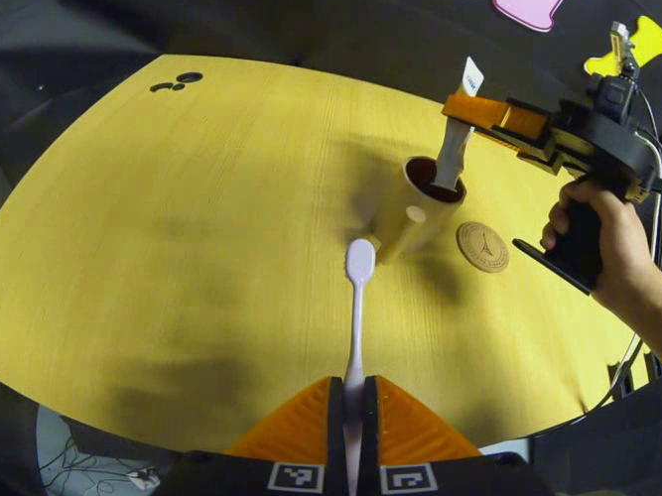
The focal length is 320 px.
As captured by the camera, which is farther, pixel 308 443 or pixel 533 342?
pixel 533 342

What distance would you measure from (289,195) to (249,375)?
24.0 centimetres

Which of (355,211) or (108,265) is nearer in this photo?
(108,265)

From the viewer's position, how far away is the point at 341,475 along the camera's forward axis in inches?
2.65

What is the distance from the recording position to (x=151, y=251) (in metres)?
0.301

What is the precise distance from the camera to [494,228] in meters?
0.447

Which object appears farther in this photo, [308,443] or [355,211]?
[355,211]

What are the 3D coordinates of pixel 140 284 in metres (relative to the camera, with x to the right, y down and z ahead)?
(-0.193, 0.042, 0.278)

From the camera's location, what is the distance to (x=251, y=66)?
569 mm

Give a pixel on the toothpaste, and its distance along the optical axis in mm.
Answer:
(456, 151), 297 mm

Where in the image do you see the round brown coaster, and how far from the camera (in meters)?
(482, 246), 0.417 meters

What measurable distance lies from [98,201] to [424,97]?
690mm

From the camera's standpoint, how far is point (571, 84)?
474 millimetres

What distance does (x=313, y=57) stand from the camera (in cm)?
56.5

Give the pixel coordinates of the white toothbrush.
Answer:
[355,314]

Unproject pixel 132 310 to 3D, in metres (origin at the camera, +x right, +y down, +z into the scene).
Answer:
(-0.195, 0.070, 0.261)

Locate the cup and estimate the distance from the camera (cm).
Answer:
[418,210], 28.5 cm

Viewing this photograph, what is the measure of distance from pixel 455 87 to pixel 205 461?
78.2 cm

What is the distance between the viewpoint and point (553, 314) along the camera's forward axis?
378 millimetres

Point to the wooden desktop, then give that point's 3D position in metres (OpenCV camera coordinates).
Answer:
[170, 225], at (-0.180, -0.027, 0.323)

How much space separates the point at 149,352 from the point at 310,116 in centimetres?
46.1

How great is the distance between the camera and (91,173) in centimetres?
33.4
